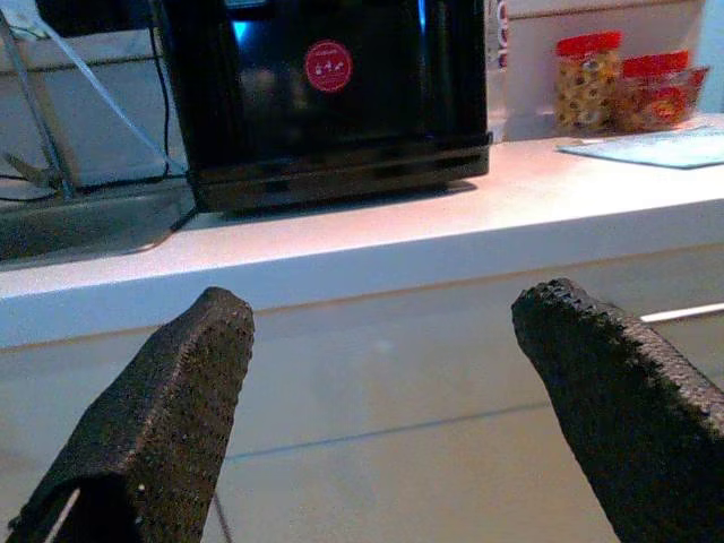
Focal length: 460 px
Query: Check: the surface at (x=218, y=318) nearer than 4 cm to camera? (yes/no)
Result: no
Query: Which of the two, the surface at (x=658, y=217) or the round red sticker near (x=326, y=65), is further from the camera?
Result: the round red sticker near (x=326, y=65)
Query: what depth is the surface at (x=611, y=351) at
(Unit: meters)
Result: 0.073 m
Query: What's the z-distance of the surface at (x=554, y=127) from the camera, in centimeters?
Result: 79.5 cm
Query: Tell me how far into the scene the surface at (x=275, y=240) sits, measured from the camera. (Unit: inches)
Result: 13.4 in
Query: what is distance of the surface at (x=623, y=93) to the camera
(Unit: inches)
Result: 27.3 in
